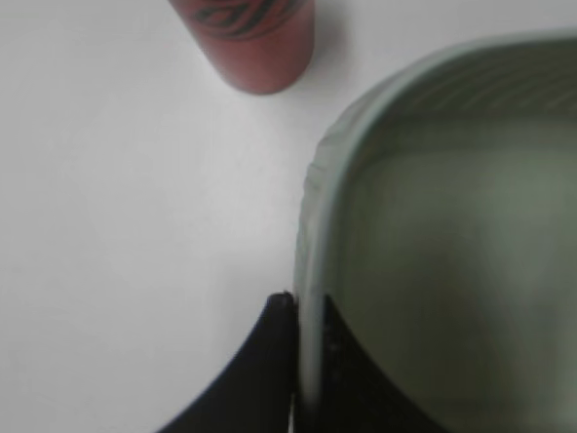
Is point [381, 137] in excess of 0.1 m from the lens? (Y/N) Y.
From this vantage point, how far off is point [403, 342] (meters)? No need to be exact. Approx. 0.17 m.
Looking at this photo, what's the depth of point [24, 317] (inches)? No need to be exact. Approx. 10 in.
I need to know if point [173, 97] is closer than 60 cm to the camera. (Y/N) Y.
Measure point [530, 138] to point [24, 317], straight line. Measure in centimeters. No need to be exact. Approx. 26 cm.
